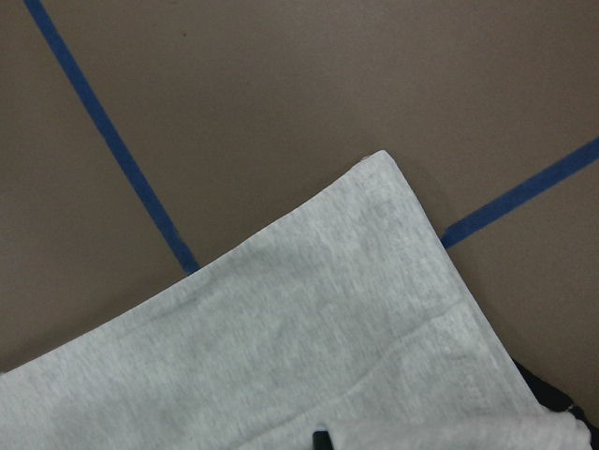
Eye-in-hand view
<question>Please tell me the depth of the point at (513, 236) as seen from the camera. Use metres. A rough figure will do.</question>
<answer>0.23 m.</answer>
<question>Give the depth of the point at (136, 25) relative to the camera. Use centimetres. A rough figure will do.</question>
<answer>27 cm.</answer>
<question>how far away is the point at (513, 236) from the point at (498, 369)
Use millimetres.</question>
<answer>70 mm.</answer>
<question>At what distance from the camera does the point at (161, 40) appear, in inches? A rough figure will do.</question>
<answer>10 in.</answer>
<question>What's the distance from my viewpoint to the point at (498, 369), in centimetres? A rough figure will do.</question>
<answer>22 cm.</answer>
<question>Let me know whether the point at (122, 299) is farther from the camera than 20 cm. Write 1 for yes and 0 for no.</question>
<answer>1</answer>
